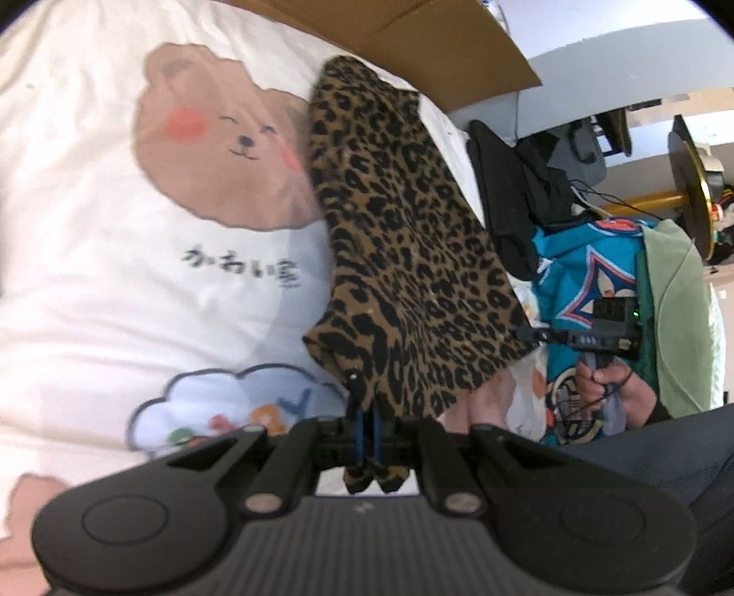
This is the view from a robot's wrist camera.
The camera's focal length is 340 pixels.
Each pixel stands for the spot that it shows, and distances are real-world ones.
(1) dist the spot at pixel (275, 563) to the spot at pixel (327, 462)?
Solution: about 5.7 cm
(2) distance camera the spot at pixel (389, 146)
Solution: about 35.9 cm
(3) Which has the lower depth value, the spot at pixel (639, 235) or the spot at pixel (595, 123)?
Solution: the spot at pixel (639, 235)
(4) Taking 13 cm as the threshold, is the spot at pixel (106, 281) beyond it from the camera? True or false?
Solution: true
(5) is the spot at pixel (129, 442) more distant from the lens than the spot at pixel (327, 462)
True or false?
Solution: true
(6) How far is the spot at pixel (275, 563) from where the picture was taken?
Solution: about 4.0 cm
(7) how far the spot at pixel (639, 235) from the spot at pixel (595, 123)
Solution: about 47.4 cm
